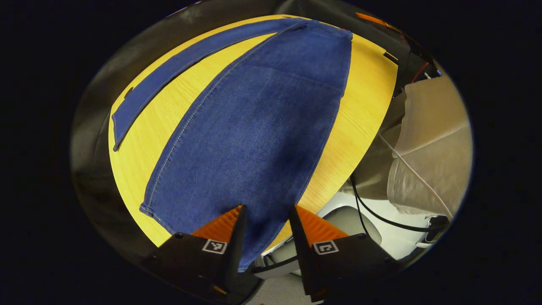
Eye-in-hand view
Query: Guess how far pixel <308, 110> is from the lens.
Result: 14.9 cm.
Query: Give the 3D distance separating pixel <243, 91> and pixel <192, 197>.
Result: 16.2 cm.
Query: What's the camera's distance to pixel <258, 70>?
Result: 16.2 cm.
